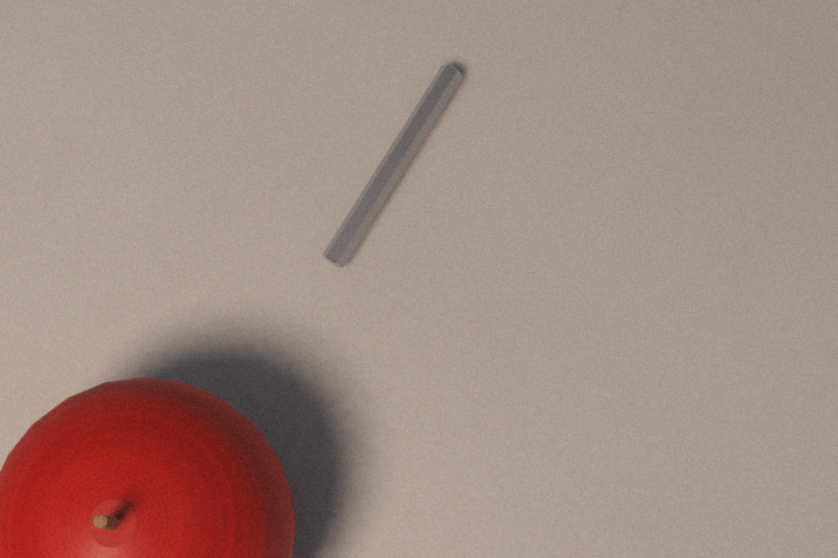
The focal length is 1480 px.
The spot at column 242, row 400 lies at roughly 337 millimetres from the camera.
The depth at the spot at column 139, row 442 is 281 millimetres.
Of the spot at column 65, row 159 and the spot at column 154, row 396, nearest the camera position is the spot at column 154, row 396.
The spot at column 796, row 99 is at a depth of 349 millimetres.
In the real scene, the spot at column 51, row 513 and the spot at column 411, row 143 are separated by 121 millimetres, point to point.
Depth-wise, of the spot at column 411, row 143 and the spot at column 51, row 513, the nearer is the spot at column 51, row 513.
